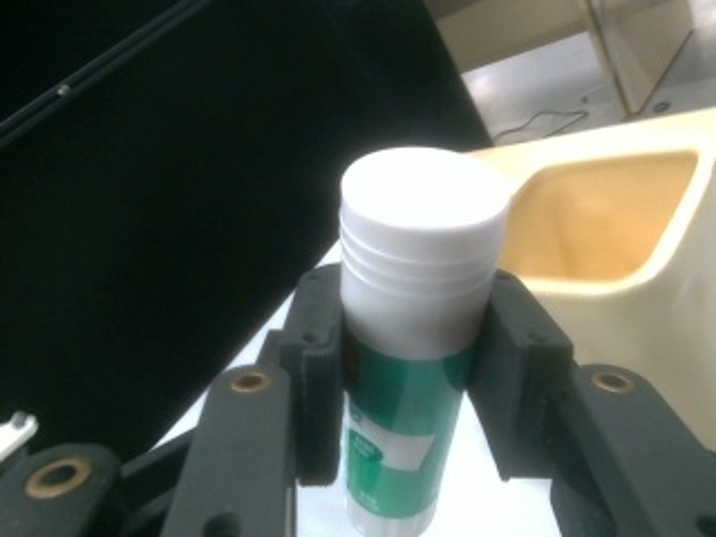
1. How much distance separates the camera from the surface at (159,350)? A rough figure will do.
1.18 metres
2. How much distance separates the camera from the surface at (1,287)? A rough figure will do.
1.01 metres
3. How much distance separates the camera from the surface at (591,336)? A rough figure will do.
0.17 metres
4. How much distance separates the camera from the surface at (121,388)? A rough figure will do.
1.15 metres
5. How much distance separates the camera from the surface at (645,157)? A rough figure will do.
0.19 metres
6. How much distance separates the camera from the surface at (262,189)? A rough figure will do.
1.30 metres
